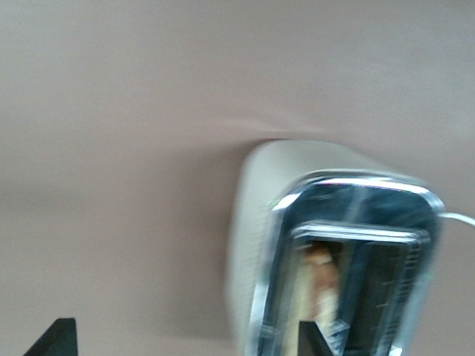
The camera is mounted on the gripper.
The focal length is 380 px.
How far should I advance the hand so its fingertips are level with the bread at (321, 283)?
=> Approx. 16.4 cm.
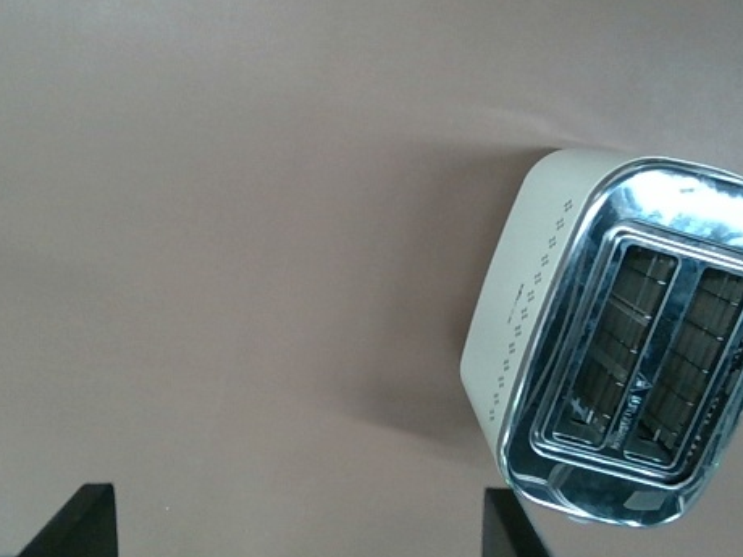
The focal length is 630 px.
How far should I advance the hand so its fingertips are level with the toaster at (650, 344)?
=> Approx. 24.1 cm.
